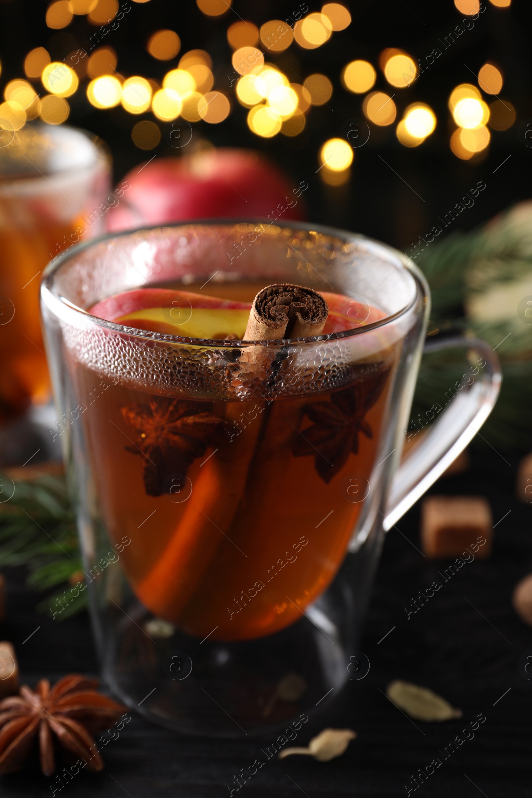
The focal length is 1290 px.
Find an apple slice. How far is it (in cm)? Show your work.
Pixel: (214, 312)
Endpoints: (89, 310), (384, 317)
Span in the image = sqrt((384 - 89)^2 + (317 - 310)^2) = 295 px
Real span ≈ 6.3 cm
Distance = focal length * real span / span in the image = 1290 * 6.3 / 295 = 27.5 cm
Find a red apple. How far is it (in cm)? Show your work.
Pixel: (207, 191)
Endpoints: (105, 214), (306, 184)
Span in the image = sqrt((306 - 105)^2 + (214 - 184)^2) = 203 px
Real span ≈ 7.9 cm
Distance = focal length * real span / span in the image = 1290 * 7.9 / 203 = 50.2 cm
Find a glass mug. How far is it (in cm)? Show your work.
Pixel: (241, 466)
Endpoints: (213, 733), (265, 226)
Span in the image = sqrt((265 - 213)^2 + (733 - 226)^2) = 510 px
Real span ≈ 11.5 cm
Distance = focal length * real span / span in the image = 1290 * 11.5 / 510 = 29.1 cm
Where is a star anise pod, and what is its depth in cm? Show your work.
Pixel: (340, 421)
Endpoints: (314, 461), (381, 362)
Span in the image = sqrt((381 - 314)^2 + (461 - 362)^2) = 120 px
Real span ≈ 2.5 cm
Distance = focal length * real span / span in the image = 1290 * 2.5 / 120 = 26.9 cm
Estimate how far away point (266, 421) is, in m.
0.266
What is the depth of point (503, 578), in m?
0.344
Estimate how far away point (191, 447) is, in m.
0.268
